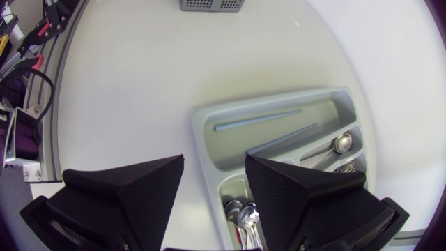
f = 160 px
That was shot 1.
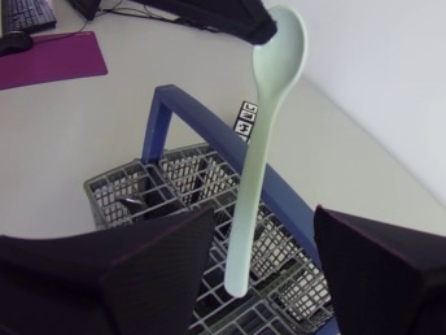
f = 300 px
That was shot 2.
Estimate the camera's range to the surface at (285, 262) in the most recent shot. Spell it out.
Twenty-four centimetres

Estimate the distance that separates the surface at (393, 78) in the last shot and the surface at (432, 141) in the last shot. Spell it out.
Eighteen centimetres

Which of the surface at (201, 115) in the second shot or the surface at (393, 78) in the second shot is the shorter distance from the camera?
The surface at (201, 115) in the second shot

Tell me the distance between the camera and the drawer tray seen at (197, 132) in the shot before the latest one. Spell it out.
Nineteen centimetres

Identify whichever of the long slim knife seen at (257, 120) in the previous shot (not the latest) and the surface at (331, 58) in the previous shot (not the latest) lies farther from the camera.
The surface at (331, 58) in the previous shot (not the latest)

